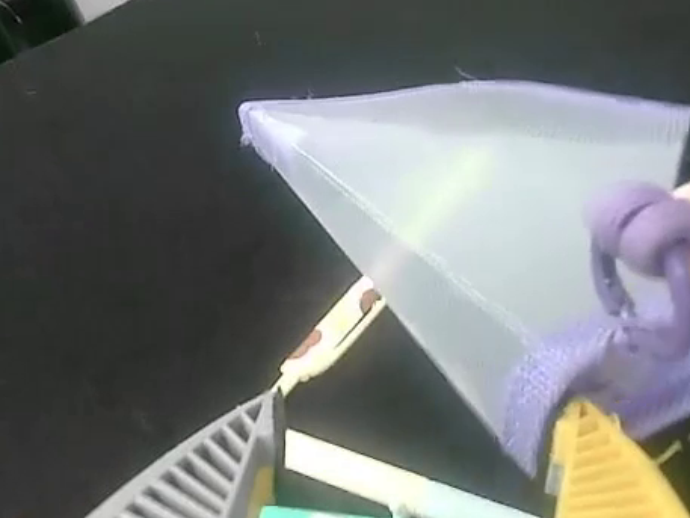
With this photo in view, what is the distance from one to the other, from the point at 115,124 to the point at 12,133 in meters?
0.06

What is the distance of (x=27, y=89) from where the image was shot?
407mm

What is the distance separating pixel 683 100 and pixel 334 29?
18.3 centimetres

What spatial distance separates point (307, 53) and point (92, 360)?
199 millimetres

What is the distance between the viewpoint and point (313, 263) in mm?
285

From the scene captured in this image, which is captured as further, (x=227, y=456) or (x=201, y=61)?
(x=201, y=61)

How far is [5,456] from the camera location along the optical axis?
25.3 cm

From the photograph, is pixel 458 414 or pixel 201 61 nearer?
pixel 458 414

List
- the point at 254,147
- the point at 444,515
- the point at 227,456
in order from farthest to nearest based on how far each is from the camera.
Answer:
the point at 254,147 > the point at 444,515 > the point at 227,456

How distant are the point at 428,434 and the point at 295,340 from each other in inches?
2.50

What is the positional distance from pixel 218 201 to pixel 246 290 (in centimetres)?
5.6

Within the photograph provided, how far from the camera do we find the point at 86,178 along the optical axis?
1.129ft

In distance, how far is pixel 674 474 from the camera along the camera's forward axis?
203mm

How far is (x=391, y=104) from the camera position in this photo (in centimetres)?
33.3

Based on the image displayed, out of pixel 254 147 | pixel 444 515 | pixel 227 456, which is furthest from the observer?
pixel 254 147

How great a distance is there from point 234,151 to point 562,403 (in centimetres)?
25.0

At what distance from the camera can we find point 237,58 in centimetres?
38.7

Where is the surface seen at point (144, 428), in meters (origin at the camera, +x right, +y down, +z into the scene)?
(-0.074, 0.062, 0.251)

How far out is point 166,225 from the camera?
1.027ft

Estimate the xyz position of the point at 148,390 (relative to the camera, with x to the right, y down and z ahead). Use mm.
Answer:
(-75, 50, 261)

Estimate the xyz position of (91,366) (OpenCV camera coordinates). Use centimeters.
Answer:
(-10.0, 4.2, 27.2)

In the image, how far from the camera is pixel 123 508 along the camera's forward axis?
94 millimetres

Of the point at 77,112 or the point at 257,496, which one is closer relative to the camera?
the point at 257,496
